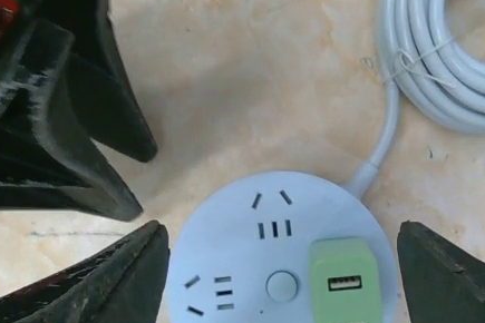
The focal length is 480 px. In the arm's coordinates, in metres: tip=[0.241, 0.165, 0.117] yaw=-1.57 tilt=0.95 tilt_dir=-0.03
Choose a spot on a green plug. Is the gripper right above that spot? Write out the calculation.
Green plug: at (342, 263)
Where the gripper would land: (281, 220)
Offset right in the picture ~ 0.023 m
Offset up in the picture ~ -0.015 m
Picture right, in the arm's axes = (cos(yaw), sin(yaw)) = (cos(-1.57), sin(-1.57)) = (0.001, -1.000)
Picture up, in the arm's axes = (-sin(yaw), cos(yaw)) = (1.000, 0.001)
Move = offset right * picture right + offset up * picture up = 0.023 * (0.001, -1.000) + (-0.015) * (1.000, 0.001) = (-0.015, -0.023) m
Target = tip + move = (0.241, 0.165) + (-0.015, -0.023) = (0.226, 0.142) m
Distance to move = sqrt((-0.015)**2 + (-0.023)**2) = 0.027 m
Lined up (within 0.02 m)? 0.027 >= 0.02, so no
